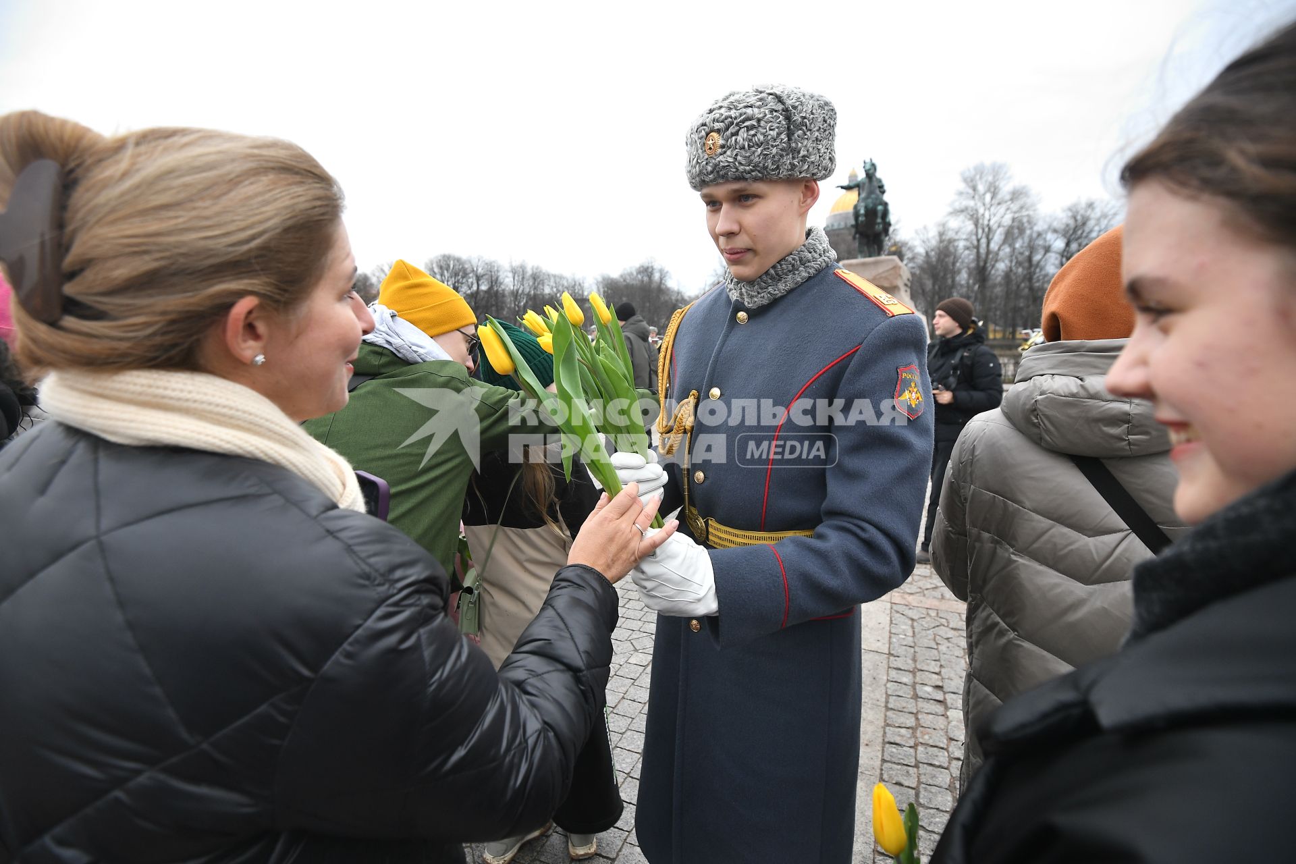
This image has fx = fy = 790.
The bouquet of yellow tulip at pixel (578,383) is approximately 0.15 meters in width.
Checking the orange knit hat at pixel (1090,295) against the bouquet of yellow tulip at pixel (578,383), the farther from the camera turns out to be the orange knit hat.
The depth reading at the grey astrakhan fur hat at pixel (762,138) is 1.23 meters.
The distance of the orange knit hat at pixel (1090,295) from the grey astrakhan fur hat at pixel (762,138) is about 0.61 meters.
